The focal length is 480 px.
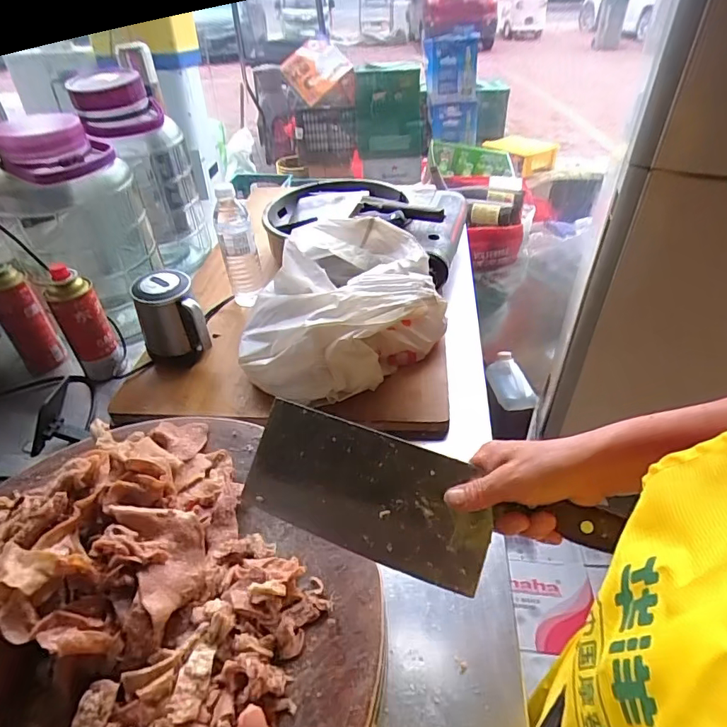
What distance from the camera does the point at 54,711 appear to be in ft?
1.20

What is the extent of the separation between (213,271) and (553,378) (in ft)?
4.09

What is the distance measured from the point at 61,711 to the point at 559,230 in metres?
2.24

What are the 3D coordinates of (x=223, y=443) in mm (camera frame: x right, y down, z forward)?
(-165, 94, 571)

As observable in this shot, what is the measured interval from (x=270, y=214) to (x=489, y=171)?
1112mm

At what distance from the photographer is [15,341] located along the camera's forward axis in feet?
2.49

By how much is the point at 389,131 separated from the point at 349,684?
61.93 inches

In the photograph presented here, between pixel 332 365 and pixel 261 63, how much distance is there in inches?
92.94

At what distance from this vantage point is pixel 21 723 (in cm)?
35.6

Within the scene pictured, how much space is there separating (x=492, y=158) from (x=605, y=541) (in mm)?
1714

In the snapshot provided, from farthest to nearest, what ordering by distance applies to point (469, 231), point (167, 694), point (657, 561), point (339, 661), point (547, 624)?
1. point (469, 231)
2. point (547, 624)
3. point (339, 661)
4. point (167, 694)
5. point (657, 561)

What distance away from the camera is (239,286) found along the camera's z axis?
34.14 inches

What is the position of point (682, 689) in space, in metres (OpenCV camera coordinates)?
(0.116, 0.118, 0.176)

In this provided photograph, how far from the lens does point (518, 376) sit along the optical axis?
1.61m

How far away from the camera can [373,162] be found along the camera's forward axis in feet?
5.46

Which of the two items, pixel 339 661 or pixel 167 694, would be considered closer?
pixel 167 694

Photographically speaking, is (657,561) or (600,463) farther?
(600,463)

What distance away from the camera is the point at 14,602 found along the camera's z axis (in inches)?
13.86

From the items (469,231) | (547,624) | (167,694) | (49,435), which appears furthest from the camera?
(469,231)

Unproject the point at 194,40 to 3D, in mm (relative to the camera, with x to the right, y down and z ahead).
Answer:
(-403, -772, 1159)

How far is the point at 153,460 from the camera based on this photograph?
0.48 m

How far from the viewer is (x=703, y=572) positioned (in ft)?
0.64

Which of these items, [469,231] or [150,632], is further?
[469,231]
